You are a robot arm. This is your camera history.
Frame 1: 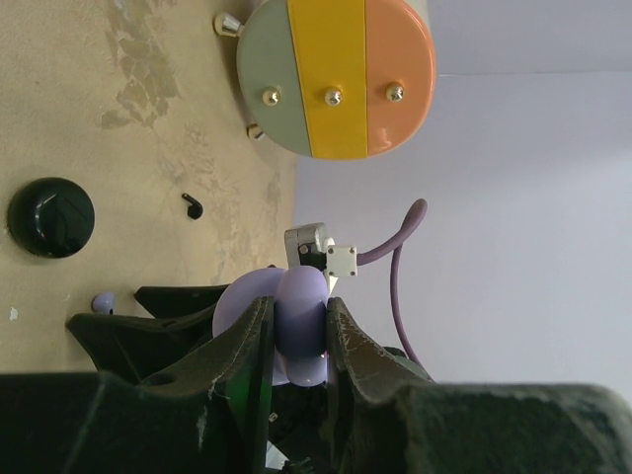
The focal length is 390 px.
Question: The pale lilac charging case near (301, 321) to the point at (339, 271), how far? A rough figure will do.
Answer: about 5 inches

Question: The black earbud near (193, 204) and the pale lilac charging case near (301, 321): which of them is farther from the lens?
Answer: the black earbud

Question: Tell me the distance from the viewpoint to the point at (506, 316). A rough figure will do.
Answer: about 31 inches

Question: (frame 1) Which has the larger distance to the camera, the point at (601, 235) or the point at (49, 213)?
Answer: the point at (601, 235)

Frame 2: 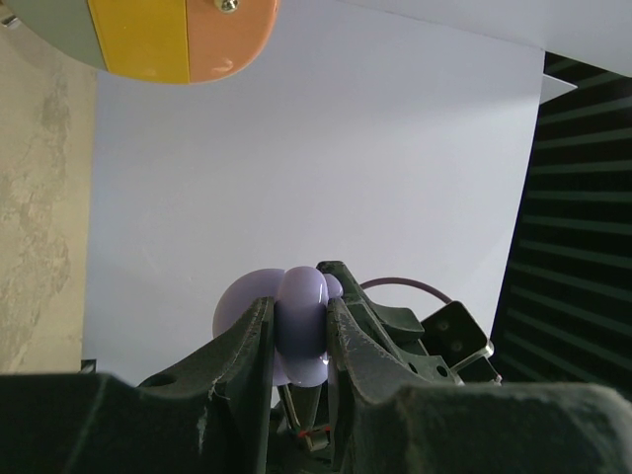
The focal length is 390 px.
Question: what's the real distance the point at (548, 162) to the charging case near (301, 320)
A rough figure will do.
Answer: about 98 inches

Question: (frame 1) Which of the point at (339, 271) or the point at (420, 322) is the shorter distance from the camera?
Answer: the point at (339, 271)

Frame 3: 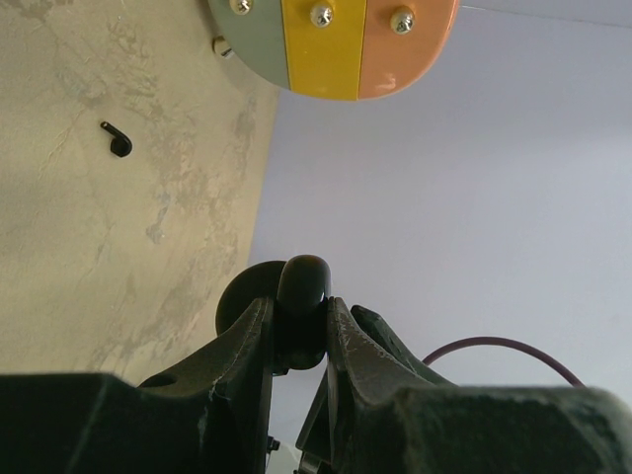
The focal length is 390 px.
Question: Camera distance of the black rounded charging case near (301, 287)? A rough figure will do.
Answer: about 6 inches

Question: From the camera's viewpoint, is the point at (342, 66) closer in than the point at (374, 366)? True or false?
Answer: false

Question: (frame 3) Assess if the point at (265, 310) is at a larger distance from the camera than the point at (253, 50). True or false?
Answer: false

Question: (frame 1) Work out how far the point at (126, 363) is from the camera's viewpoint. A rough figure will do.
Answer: about 10 inches

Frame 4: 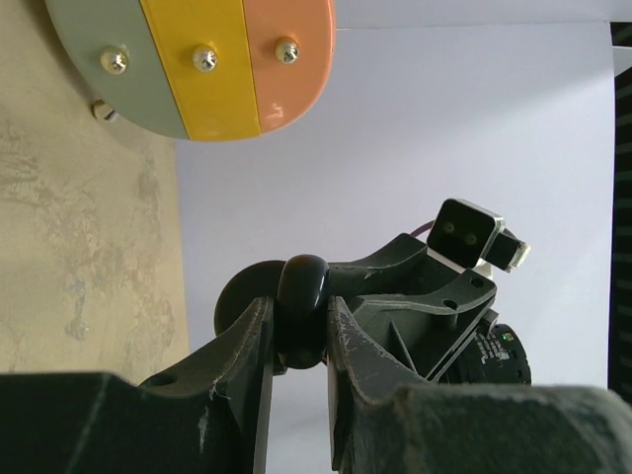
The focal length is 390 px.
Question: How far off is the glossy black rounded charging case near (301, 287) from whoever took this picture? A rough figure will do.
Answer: about 6 inches

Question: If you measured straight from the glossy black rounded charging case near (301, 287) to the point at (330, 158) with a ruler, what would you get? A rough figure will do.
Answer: about 25 inches

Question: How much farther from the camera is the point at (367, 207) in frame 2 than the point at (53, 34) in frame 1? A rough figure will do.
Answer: 22 inches

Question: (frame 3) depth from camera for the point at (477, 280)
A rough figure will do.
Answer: about 29 inches

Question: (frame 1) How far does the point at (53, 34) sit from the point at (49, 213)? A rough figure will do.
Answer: about 5 inches

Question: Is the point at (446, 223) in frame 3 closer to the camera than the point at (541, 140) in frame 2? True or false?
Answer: true

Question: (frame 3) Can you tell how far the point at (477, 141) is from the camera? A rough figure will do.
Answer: about 28 inches

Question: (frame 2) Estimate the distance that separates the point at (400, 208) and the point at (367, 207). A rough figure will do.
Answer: about 3 inches

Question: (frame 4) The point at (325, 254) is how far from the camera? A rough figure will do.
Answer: about 29 inches

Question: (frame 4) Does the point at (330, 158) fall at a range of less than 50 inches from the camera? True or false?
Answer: true

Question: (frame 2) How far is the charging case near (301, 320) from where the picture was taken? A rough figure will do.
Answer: about 5 inches

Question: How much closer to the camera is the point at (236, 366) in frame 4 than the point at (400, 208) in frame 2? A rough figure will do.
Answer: 29 inches

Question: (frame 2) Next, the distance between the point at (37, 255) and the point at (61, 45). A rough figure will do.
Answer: about 10 inches

